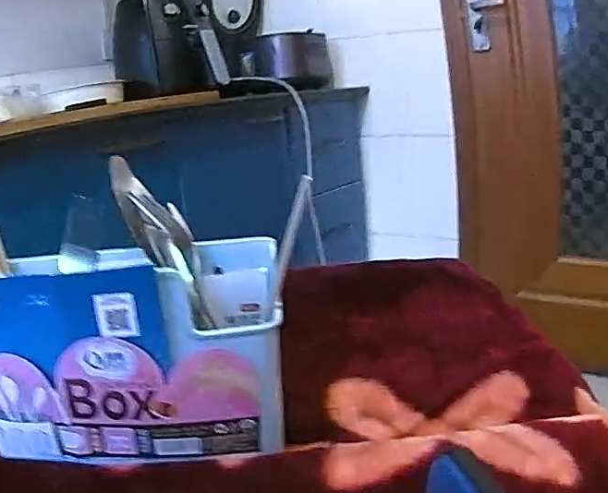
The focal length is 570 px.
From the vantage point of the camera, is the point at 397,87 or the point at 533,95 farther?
the point at 397,87

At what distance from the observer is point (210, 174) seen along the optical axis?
1.107 meters

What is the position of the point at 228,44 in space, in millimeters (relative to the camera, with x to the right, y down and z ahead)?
(-190, -558, 1485)

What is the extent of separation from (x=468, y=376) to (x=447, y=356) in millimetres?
27

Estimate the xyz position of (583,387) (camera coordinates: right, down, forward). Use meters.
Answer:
(0.205, 0.094, 0.364)

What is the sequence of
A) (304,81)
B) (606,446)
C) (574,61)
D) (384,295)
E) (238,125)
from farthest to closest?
(304,81)
(574,61)
(238,125)
(384,295)
(606,446)

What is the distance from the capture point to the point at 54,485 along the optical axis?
0.898ft

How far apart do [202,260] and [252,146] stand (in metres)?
0.906

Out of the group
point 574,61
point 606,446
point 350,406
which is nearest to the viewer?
point 606,446

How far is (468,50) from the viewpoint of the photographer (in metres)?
1.407

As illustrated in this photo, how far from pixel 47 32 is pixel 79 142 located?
0.663 meters

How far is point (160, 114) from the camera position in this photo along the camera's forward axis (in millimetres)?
970

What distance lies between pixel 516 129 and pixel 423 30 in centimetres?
36.7

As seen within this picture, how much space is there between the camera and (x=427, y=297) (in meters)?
0.516

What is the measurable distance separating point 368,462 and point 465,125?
4.345 feet

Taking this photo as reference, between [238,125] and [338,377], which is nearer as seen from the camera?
[338,377]

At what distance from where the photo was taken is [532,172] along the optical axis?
141.2 centimetres

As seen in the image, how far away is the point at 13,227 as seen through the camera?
0.744m

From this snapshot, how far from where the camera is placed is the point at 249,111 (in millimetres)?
1197

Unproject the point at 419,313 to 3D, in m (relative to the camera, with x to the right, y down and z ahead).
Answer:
(0.101, 0.056, 0.483)

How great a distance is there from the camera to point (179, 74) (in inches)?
49.66

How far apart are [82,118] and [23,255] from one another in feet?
0.753

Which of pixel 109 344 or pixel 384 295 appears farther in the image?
pixel 384 295
